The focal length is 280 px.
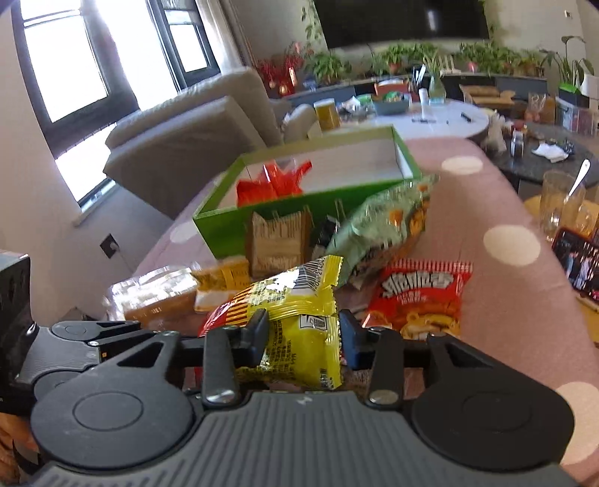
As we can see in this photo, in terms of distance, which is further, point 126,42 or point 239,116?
point 126,42

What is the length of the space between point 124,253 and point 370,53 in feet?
8.053

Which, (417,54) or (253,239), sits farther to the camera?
(417,54)

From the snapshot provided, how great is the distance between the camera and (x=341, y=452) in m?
0.040

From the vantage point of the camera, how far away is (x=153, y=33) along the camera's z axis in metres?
1.312

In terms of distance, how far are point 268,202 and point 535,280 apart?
0.289 m

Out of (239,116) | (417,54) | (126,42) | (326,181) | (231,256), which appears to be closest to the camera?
(231,256)

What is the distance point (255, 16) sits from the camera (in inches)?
74.26

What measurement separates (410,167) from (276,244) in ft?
0.563

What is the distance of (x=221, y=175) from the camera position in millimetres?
633

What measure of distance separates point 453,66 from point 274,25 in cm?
167.4

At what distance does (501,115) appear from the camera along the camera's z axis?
64.92 inches

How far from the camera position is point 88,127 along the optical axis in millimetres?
954

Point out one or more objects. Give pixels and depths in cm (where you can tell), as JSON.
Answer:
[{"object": "spoon", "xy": [580, 177]}, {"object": "red bag", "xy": [423, 300], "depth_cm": 19.4}, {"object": "green bag", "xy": [378, 228], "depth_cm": 18.5}, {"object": "sofa", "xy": [187, 142], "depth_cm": 66.3}]

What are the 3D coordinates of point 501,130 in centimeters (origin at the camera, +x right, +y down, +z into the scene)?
(71.9, -43.2, 75.3)

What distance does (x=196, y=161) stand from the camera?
732 millimetres

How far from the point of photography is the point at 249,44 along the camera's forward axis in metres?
2.094

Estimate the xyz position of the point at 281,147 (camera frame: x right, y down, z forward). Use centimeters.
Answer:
(-3.6, -17.5, 45.7)
